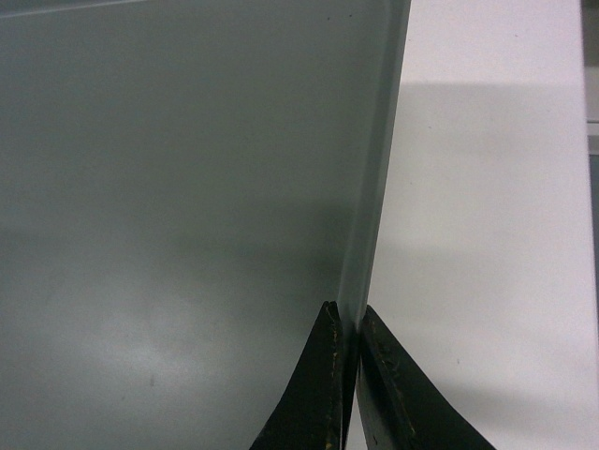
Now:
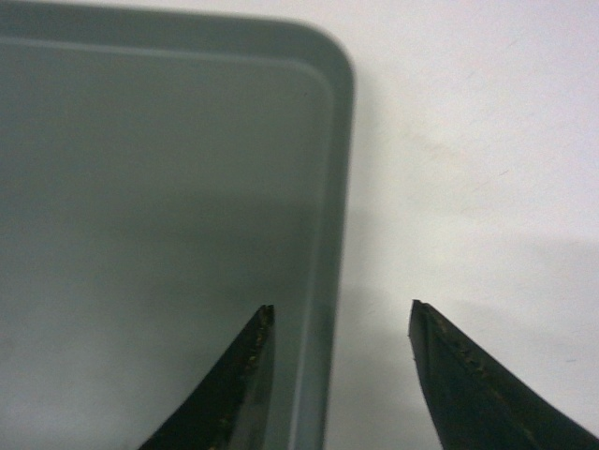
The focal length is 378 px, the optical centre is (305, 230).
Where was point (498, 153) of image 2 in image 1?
[434, 30]
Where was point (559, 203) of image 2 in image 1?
[464, 52]
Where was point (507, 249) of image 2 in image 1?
[429, 76]
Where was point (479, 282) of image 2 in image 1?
[410, 92]
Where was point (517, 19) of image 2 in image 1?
out of view
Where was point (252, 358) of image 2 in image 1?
on the gripper
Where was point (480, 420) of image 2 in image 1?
on the gripper
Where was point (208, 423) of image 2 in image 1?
on the gripper
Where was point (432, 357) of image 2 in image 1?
on the gripper
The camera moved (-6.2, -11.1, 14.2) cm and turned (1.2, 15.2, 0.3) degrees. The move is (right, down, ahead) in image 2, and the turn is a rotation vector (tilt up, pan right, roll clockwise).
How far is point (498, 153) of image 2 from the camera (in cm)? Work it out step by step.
Match in image 1: (434, 30)
Lens distortion: small
With the camera's turn undone = (434, 30) rotated by (-1.2, -15.2, -0.3) degrees = (327, 50)
Parallax in x = 327 - 498 = -171 px
Pixels from centre = 327 - 305 = 22 px
Depth = (focal length × move right - pixels from centre × move ahead) / parallax = (378 × (-6.2) - 22 × 14.2) / (-171) = (-2343.6 - 312.4) / (-171) = -2656 / (-171) = 15.5 cm
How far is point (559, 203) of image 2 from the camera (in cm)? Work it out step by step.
Match in image 1: (464, 52)
Lens distortion: small
With the camera's turn undone = (464, 52) rotated by (-1.2, -15.2, -0.3) degrees = (354, 73)
Parallax in x = 354 - 559 = -205 px
Pixels from centre = 354 - 305 = 49 px
Depth = (focal length × move right - pixels from centre × move ahead) / parallax = (378 × (-6.2) - 49 × 14.2) / (-205) = (-2343.6 - 695.8) / (-205) = -3039.4 / (-205) = 14.8 cm
